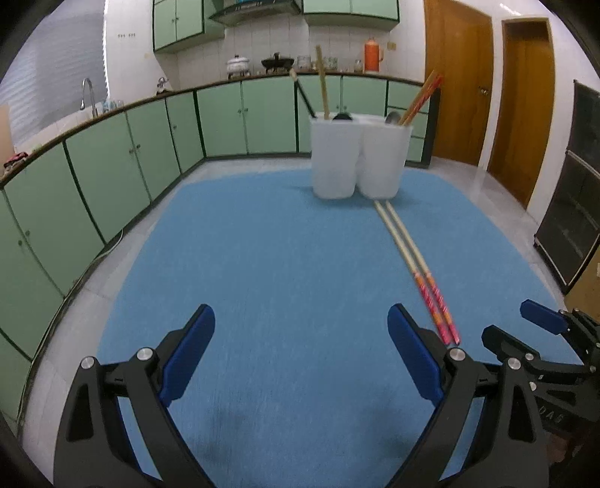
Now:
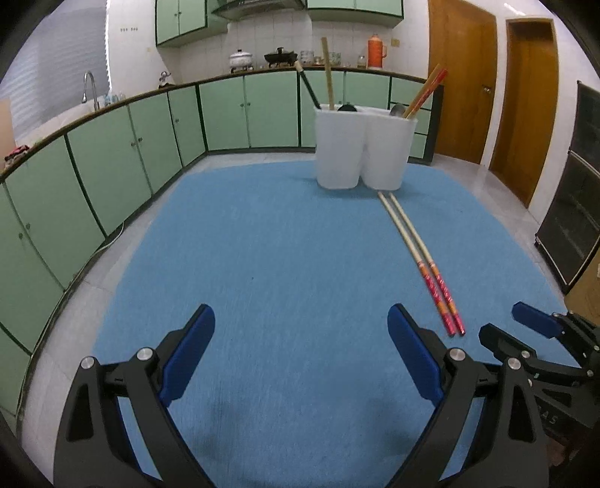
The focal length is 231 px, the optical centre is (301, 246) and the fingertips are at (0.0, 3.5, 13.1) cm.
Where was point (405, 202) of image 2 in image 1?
[401, 211]
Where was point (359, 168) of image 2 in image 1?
[355, 177]
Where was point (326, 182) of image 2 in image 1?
[322, 191]
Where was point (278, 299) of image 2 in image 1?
[276, 307]
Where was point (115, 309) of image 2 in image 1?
[115, 317]
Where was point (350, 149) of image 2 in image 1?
[345, 158]
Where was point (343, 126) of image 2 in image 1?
[339, 136]
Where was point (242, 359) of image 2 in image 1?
[240, 366]
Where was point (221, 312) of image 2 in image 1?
[219, 318]
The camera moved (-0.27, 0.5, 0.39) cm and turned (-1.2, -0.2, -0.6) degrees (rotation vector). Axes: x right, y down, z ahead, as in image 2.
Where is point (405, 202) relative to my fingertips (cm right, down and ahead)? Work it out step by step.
Same point in image 1: (401, 211)
Lens distortion: small
With the camera's turn undone = (401, 211) rotated by (1.2, 0.2, 0.6) degrees = (403, 207)
Shift in y = 207 - 202 = 5 px, too small to triangulate
Estimated depth ≈ 31.8 cm
Right of the camera ≈ 15.7 cm
Down from the camera ≈ -6.5 cm
Offset = (right, down, depth) - fingertips = (15.7, -6.5, 31.8) - (0.0, 3.5, 13.1) = (15.7, -10.0, 18.7) cm
Between the fingers? no
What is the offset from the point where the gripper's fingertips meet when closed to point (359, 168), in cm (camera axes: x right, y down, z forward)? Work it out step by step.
Same point in image 1: (355, 177)
Lens distortion: small
With the camera's turn undone = (355, 177) rotated by (1.2, 0.2, 0.6) degrees = (357, 172)
Shift in y = 172 - 168 = 4 px, too small to triangulate
Estimated depth ≈ 33.1 cm
Right of the camera ≈ 9.0 cm
Down from the camera ≈ -11.9 cm
Offset = (right, down, depth) - fingertips = (9.0, -11.9, 33.1) - (0.0, 3.5, 13.1) = (9.0, -15.4, 20.0) cm
Between the fingers? no
